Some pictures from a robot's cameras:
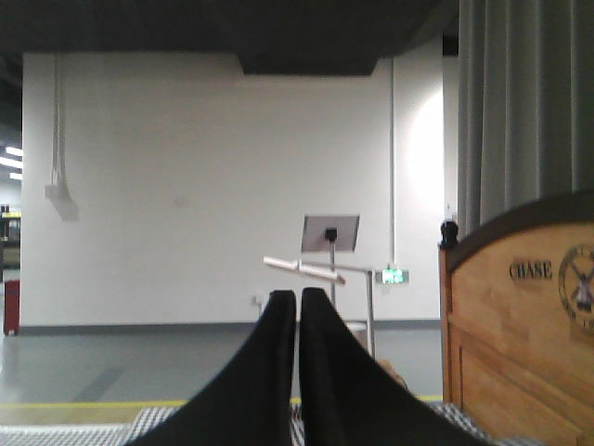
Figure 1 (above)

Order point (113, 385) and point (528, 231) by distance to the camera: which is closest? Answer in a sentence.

Depth-wise, of point (113, 385) and point (528, 231), the nearer is point (528, 231).

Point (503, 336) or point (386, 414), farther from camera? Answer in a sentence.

Of the two, point (503, 336) and point (386, 414), the farther is point (503, 336).

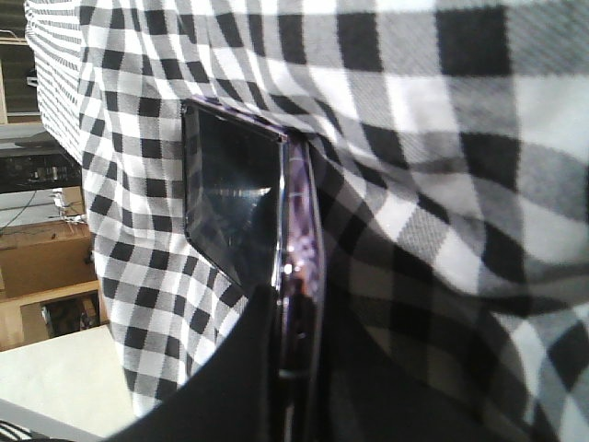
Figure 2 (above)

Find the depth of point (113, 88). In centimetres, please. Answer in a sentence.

The picture puts point (113, 88) at a depth of 21.8 cm.

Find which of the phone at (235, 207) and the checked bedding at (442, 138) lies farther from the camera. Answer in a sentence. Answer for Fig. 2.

Looking at the phone at (235, 207) and the checked bedding at (442, 138), the one further back is the phone.

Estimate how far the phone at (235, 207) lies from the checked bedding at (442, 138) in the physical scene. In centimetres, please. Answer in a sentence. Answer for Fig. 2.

The estimated distance from the phone at (235, 207) to the checked bedding at (442, 138) is 9.7 cm.

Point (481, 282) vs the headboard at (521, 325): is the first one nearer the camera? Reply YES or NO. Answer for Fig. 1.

NO.

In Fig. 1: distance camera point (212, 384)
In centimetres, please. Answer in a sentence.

Point (212, 384) sits 7.3 cm from the camera.

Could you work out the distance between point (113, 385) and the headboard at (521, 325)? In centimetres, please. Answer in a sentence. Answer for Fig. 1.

The estimated distance from the headboard at (521, 325) to point (113, 385) is 299.9 cm.

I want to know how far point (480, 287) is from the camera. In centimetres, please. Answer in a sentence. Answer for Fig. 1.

From the lens, point (480, 287) is about 131.3 cm away.

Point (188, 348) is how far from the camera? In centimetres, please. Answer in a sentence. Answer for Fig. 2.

In camera coordinates, point (188, 348) has a depth of 21.9 cm.

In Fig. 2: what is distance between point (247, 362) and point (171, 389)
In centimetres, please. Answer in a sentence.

A string stretched from point (247, 362) to point (171, 389) would measure 17.9 cm.

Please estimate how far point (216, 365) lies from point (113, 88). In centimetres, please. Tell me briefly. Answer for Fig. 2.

Straight-line distance, point (216, 365) to point (113, 88): 18.1 cm.

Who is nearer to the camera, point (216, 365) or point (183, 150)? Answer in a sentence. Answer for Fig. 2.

Of point (216, 365) and point (183, 150), nearest the camera position is point (216, 365).

